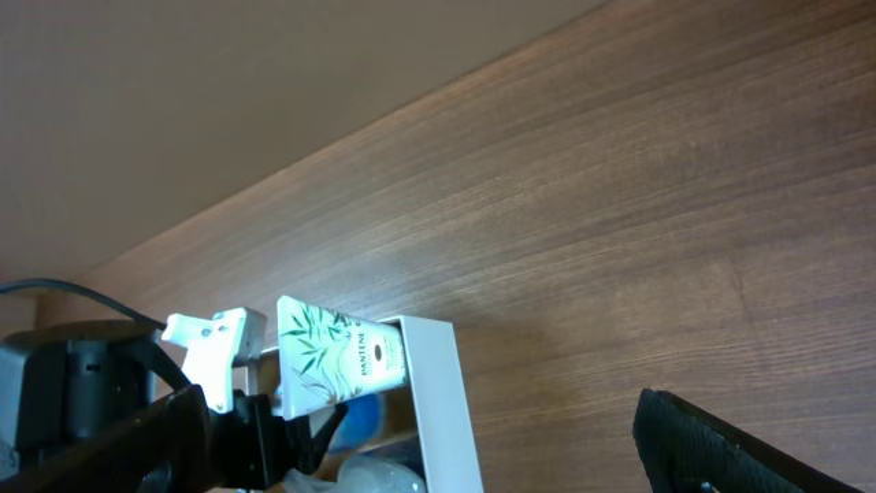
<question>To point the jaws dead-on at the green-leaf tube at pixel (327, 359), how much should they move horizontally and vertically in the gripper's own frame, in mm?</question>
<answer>Go 72 mm left and 122 mm down.</answer>
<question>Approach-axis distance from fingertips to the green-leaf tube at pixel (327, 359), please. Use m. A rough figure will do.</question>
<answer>0.17 m along the approach axis.</answer>
